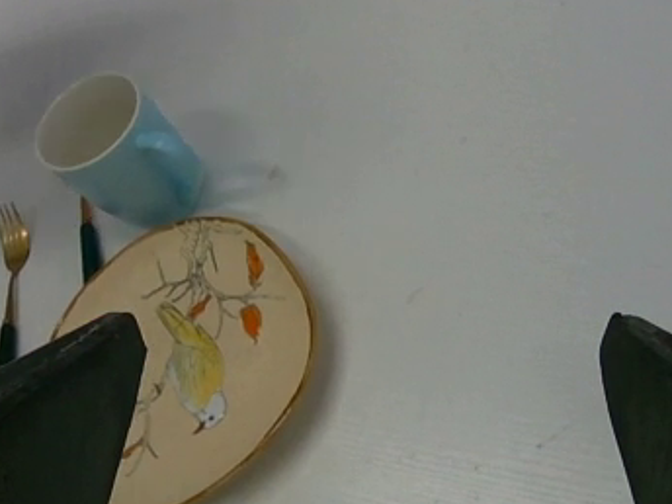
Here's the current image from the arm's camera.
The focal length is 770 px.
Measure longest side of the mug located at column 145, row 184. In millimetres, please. Around 119 mm.
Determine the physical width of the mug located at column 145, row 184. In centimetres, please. Around 7.4 cm.
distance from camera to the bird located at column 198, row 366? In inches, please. Around 19.4 in.
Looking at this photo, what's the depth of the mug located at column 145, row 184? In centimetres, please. Around 52.2 cm.
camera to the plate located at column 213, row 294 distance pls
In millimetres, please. Around 520 mm.
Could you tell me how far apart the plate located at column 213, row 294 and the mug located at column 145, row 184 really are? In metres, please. Around 0.088 m.
